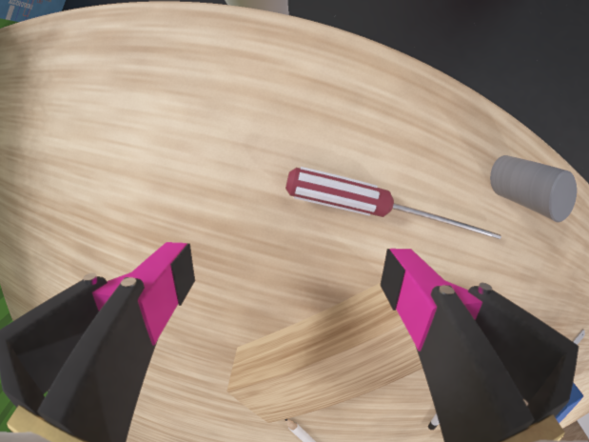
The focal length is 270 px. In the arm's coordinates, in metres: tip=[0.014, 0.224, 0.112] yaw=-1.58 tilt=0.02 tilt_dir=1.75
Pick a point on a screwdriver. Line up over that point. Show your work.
Screwdriver: at (356, 196)
Where the gripper would land: (291, 224)
Error right in the picture ≈ 0.031 m
Error up in the picture ≈ 0.020 m
Picture right, in the arm's axes = (cos(yaw), sin(yaw)) = (cos(-1.58), sin(-1.58)) = (-0.009, -1.000)
Picture up, in the arm's axes = (-sin(yaw), cos(yaw)) = (1.000, -0.009)
Move = error right × picture right + error up × picture up = 0.031 × (-0.009, -1.000) + 0.020 × (1.000, -0.009) = (0.020, -0.031) m
New position = tip + move = (0.014, 0.224) + (0.020, -0.031) = (0.034, 0.193) m
Distance to move = √(0.020² + (-0.031)²) = 0.037 m
Already lined up (within 0.02 m)? 0.037 ≥ 0.02, so no
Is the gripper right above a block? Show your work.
Block: at (324, 359)
Where the gripper would land: (291, 224)
Error right in the picture ≈ 0.021 m
Error up in the picture ≈ -0.059 m
Picture right, in the arm's axes = (cos(yaw), sin(yaw)) = (cos(-1.58), sin(-1.58)) = (-0.009, -1.000)
Picture up, in the arm's axes = (-sin(yaw), cos(yaw)) = (1.000, -0.009)
Move = error right × picture right + error up × picture up = 0.021 × (-0.009, -1.000) + (-0.059) × (1.000, -0.009) = (-0.059, -0.020) m
New position = tip + move = (0.014, 0.224) + (-0.059, -0.020) = (-0.045, 0.204) m
Distance to move = √((-0.059)² + (-0.020)²) = 0.062 m
Lined up (within 0.02 m)? 0.062 ≥ 0.02, so no
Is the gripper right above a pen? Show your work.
Pen: at (306, 438)
Where the gripper would land: (291, 224)
Error right in the picture ≈ 0.021 m
Error up in the picture ≈ -0.225 m
Picture right, in the arm's axes = (cos(yaw), sin(yaw)) = (cos(-1.58), sin(-1.58)) = (-0.009, -1.000)
Picture up, in the arm's axes = (-sin(yaw), cos(yaw)) = (1.000, -0.009)
Move = error right × picture right + error up × picture up = 0.021 × (-0.009, -1.000) + (-0.225) × (1.000, -0.009) = (-0.225, -0.019) m
New position = tip + move = (0.014, 0.224) + (-0.225, -0.019) = (-0.211, 0.205) m
Distance to move = √((-0.225)² + (-0.019)²) = 0.226 m
Lined up (within 0.02 m)? 0.226 ≥ 0.02, so no
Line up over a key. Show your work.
Key: at (579, 336)
Where the gripper would land: (291, 224)
Error right in the picture ≈ 0.382 m
Error up in the picture ≈ -0.141 m
Picture right, in the arm's axes = (cos(yaw), sin(yaw)) = (cos(-1.58), sin(-1.58)) = (-0.009, -1.000)
Picture up, in the arm's axes = (-sin(yaw), cos(yaw)) = (1.000, -0.009)
Move = error right × picture right + error up × picture up = 0.382 × (-0.009, -1.000) + (-0.141) × (1.000, -0.009) = (-0.144, -0.381) m
New position = tip + move = (0.014, 0.224) + (-0.144, -0.381) = (-0.130, -0.157) m
Distance to move = √((-0.144)² + (-0.381)²) = 0.407 m
Already lined up (within 0.02 m)? 0.407 ≥ 0.02, so no
